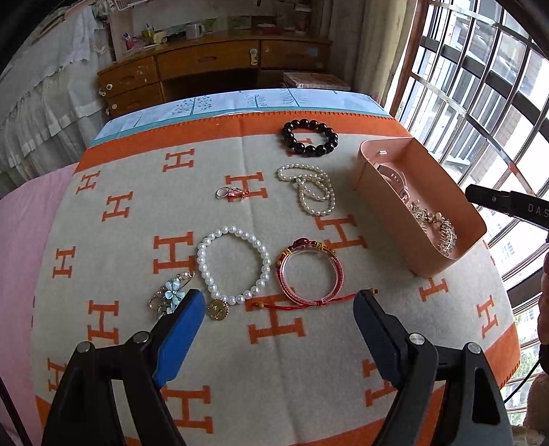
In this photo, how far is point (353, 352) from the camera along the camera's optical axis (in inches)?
6.18

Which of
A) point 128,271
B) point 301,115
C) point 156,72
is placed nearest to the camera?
point 128,271

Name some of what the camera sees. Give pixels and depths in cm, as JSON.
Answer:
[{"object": "blanket", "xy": [103, 284], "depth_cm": 17.9}]

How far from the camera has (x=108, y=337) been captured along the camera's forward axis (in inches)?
5.85

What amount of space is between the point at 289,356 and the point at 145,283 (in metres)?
0.151

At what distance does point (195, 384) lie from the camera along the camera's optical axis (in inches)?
5.41

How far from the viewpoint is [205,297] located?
182 millimetres

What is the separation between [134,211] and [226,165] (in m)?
0.133

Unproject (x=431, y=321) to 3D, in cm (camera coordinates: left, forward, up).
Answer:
(-16.0, 16.8, -9.9)

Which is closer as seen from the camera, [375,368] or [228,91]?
[375,368]

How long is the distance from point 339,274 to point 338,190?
4.39 inches

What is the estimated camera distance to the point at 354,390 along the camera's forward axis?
13.7cm

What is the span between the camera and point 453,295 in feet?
0.602

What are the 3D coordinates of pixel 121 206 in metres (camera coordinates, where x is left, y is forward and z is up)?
(0.199, 0.239, 0.024)

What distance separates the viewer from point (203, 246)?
0.208 m

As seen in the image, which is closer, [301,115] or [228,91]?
[301,115]

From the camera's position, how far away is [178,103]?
0.411 m

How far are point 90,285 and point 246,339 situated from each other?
185 millimetres
